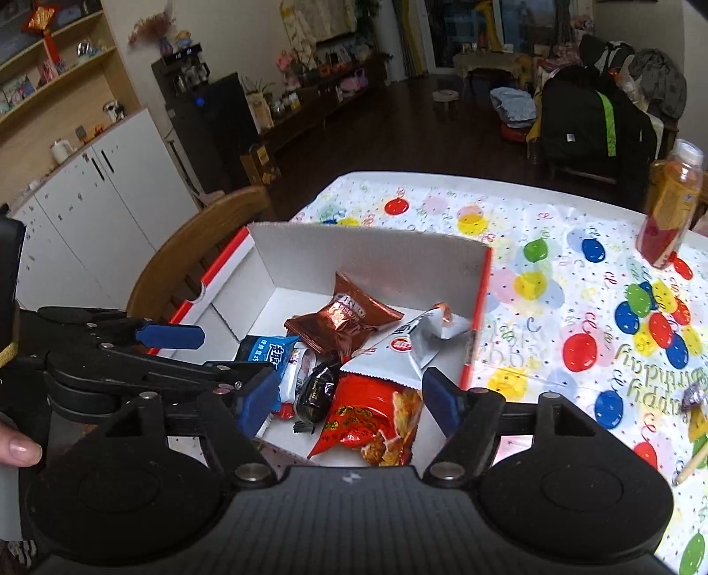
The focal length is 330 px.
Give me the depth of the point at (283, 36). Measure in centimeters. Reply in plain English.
The z-distance from the camera to the point at (283, 36) is 240 cm.
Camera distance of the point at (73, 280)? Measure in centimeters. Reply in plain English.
The camera sees the point at (73, 280) at a depth of 128 cm.
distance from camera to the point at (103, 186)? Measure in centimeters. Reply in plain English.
The estimated depth of the point at (103, 186) from the camera is 132 cm.
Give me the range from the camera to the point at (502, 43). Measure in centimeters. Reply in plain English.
In camera coordinates, the point at (502, 43) has a depth of 299 cm.
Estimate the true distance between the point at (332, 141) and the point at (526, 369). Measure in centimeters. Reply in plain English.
Going straight from the point at (332, 141) to the point at (526, 369) covers 271 cm.
